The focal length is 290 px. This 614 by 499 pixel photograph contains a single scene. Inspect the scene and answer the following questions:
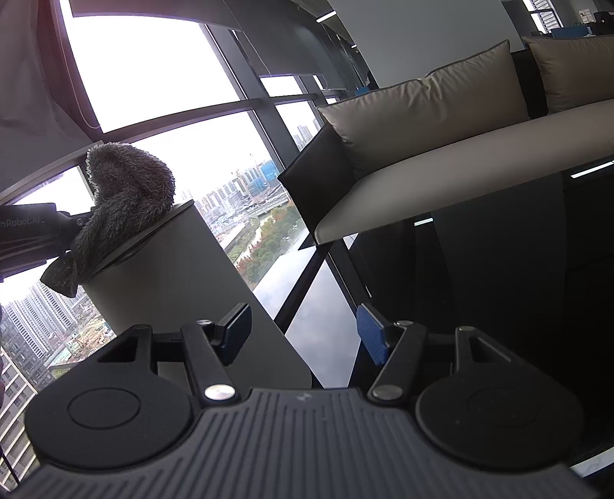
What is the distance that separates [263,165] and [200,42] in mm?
1286

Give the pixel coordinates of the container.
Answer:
(184, 276)

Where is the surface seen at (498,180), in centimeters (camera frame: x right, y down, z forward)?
(54.7, -18.0, 66.0)

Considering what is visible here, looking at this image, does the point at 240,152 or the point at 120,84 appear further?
the point at 240,152

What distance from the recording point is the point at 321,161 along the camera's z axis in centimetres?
115.9

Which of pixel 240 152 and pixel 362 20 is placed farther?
pixel 240 152

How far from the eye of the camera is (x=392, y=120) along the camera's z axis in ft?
3.812

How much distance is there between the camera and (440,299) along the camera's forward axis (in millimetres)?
332

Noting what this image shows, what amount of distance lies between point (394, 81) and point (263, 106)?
1238 millimetres

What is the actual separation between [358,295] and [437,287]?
125 millimetres

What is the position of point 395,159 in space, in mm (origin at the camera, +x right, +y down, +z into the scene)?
(424, -402, 1262)

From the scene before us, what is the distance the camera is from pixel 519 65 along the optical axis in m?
0.800

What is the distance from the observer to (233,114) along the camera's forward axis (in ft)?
6.619

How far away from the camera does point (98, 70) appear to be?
1005mm

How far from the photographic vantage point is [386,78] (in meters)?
1.353

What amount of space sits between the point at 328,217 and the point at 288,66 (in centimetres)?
229.8

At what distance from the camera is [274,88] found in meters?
2.545
